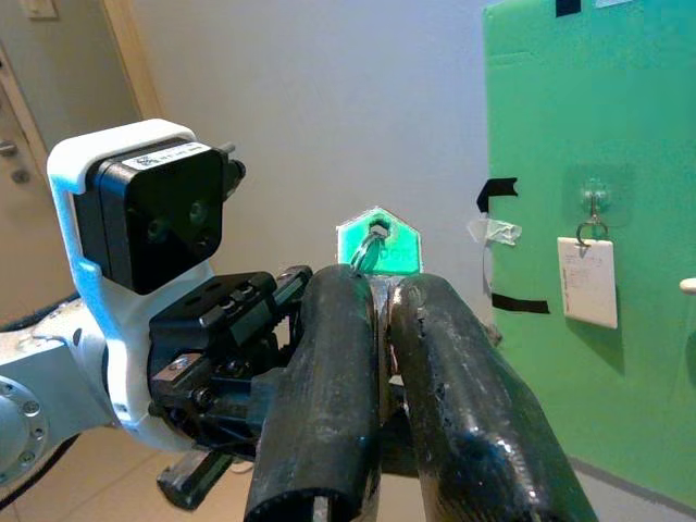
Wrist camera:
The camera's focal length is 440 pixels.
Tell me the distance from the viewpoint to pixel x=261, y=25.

It's 53.1 cm away.

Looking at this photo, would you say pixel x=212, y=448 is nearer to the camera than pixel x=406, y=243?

No.

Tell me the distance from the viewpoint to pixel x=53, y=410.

Estimated at 18.0 cm.

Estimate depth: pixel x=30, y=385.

I'd say 17.5 cm.

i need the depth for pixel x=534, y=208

Close to 37.6 cm.

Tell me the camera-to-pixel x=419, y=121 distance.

I'd estimate 42.7 cm.

